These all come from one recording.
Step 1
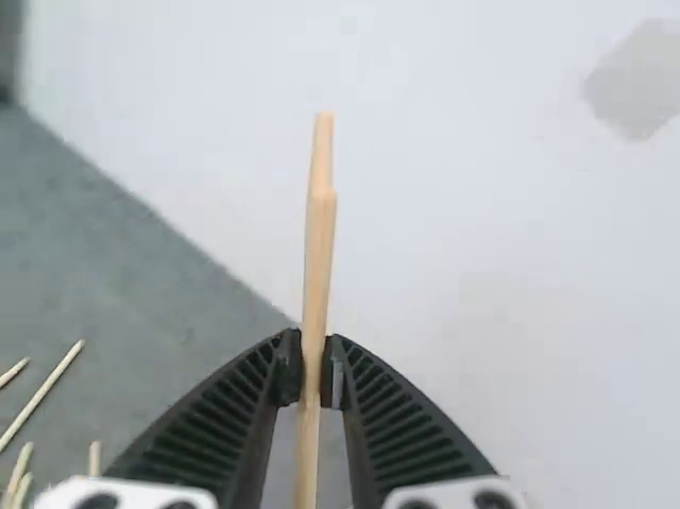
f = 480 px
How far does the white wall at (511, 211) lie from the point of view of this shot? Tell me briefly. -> 37.3 cm from the camera.
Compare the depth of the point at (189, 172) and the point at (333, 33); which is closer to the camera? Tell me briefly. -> The point at (333, 33) is closer to the camera.
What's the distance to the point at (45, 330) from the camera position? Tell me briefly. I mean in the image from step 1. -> The depth is 41.4 cm.
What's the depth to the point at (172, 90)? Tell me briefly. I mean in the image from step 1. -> Maybe 46.9 cm.
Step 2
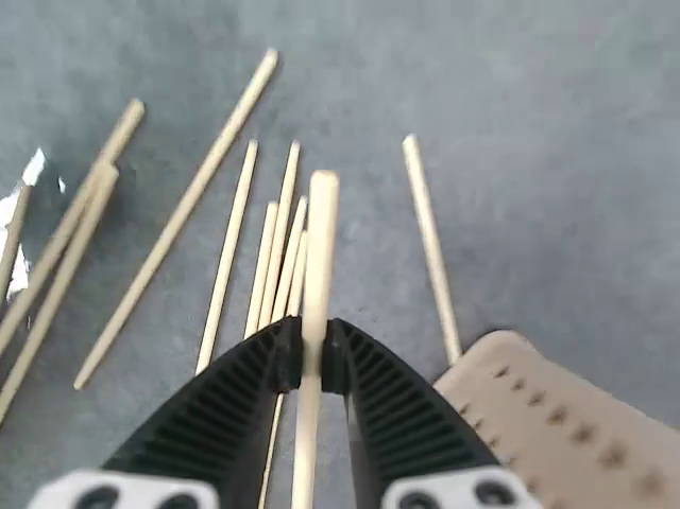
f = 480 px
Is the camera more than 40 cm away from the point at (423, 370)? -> No
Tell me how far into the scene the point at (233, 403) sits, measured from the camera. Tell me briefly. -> About 9.8 cm.
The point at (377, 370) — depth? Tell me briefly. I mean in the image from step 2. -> Roughly 10.8 cm from the viewpoint.
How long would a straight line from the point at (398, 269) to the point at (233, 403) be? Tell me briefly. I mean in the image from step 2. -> Roughly 18.9 cm.
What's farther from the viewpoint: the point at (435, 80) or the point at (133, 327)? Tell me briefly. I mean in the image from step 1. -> The point at (133, 327) is farther.
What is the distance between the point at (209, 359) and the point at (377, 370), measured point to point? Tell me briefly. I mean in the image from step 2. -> Close to 17.8 cm.
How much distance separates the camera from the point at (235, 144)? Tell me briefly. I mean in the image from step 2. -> About 26.4 cm from the camera.
